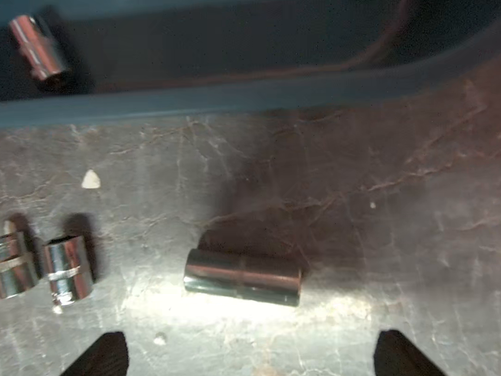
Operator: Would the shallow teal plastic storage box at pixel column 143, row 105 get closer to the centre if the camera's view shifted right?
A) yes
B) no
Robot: B
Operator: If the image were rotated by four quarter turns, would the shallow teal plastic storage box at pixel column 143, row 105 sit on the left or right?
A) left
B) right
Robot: A
